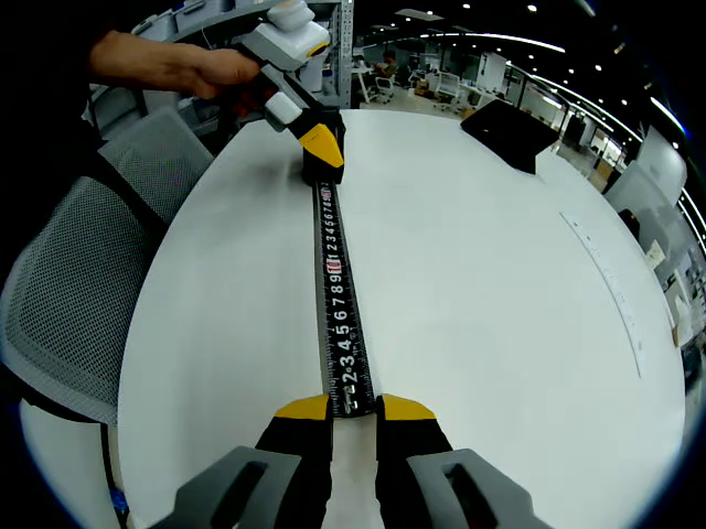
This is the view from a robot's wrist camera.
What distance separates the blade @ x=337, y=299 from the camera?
approximately 15.5 cm
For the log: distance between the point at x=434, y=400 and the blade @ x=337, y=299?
approximately 9.2 cm
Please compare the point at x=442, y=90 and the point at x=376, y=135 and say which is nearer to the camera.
the point at x=376, y=135
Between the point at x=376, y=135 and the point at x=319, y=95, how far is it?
approximately 84.0 cm
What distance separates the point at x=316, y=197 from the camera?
approximately 22.7 cm
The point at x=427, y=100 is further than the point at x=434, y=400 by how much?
approximately 321.1 cm
